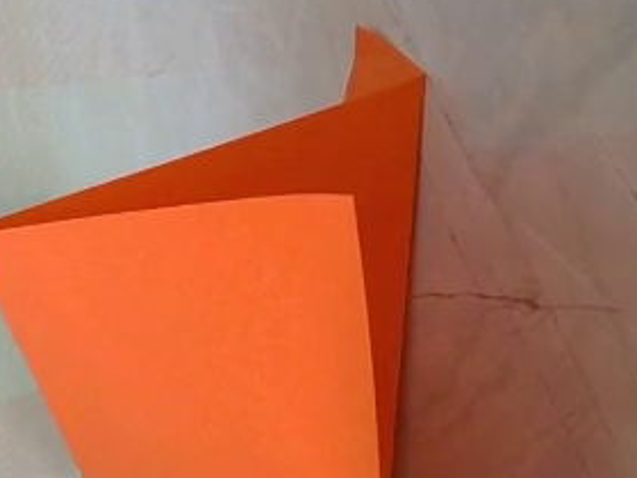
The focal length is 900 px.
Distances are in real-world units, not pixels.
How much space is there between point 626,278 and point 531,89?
0.088ft

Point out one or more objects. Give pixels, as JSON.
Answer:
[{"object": "paper", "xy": [244, 385]}]

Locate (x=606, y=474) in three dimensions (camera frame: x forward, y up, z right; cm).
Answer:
(11.3, -3.1, 3.8)

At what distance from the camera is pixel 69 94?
0.252m

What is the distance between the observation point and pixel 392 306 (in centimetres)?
13.4

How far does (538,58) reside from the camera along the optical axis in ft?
0.367

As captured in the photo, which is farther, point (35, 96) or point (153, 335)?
point (35, 96)

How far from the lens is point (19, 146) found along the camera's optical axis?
301mm

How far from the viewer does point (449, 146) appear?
128 millimetres

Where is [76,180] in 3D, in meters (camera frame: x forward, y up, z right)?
(0.260, 0.016, -0.069)

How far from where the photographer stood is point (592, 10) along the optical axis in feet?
0.342

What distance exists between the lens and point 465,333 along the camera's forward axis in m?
0.132

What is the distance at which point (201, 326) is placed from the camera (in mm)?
134

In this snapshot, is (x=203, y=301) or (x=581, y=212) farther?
(x=203, y=301)

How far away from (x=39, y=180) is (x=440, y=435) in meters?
0.190

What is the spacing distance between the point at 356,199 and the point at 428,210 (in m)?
0.015

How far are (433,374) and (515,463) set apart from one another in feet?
0.065
